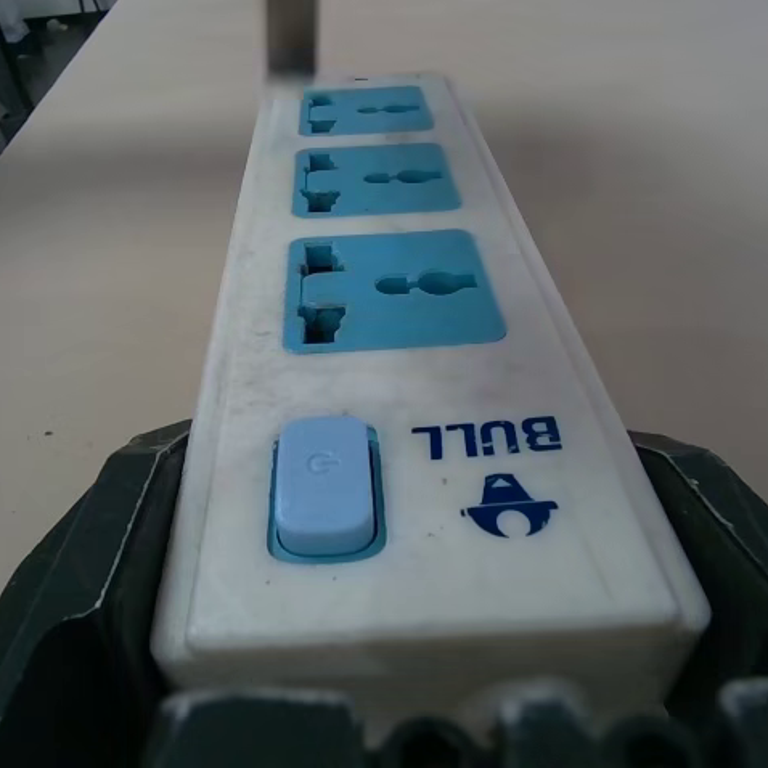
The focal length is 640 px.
is the pale blue switch at pixel (325, 474) narrow enough for a gripper opening of 2.2 cm?
Options: Yes | No
Yes
What should the robot do to move the pale blue switch at pixel (325, 474) to where the power strip at pixel (421, 526) is? Give the distances along the camera's left/right, up/down and forward/back.
1.0 cm right, then 0.5 cm down, then 0.2 cm back
